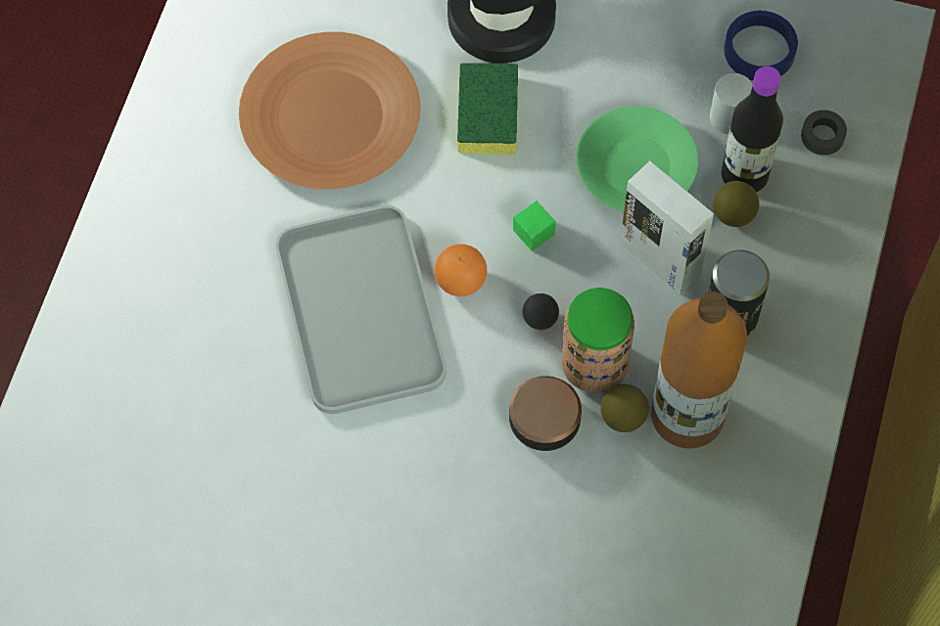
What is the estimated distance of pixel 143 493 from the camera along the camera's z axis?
93.88 inches

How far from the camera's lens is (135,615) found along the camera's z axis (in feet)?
7.622

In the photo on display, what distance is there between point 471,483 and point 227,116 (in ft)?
1.923

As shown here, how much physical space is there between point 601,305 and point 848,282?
0.353m

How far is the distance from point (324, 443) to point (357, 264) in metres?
0.237

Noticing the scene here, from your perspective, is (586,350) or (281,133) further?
(281,133)

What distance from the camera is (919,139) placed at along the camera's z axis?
360.7cm

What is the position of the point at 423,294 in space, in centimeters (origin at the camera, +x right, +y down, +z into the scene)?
(-5.7, -2.2, 248.2)

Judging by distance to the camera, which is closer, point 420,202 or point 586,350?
point 586,350

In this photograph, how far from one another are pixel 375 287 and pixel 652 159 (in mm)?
387

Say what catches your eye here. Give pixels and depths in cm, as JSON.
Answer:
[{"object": "bottle", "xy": [698, 371], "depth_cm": 219.0}]

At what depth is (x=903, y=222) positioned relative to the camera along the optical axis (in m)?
3.539

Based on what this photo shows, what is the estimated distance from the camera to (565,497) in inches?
93.56

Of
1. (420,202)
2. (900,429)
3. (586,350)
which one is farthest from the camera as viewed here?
(900,429)

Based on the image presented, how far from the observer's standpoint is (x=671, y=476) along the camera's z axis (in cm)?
238.6

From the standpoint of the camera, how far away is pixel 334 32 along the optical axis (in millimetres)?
2621

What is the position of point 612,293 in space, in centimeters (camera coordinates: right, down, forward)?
(16.3, -2.2, 233.2)

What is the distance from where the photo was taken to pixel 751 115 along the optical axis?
7.851 feet
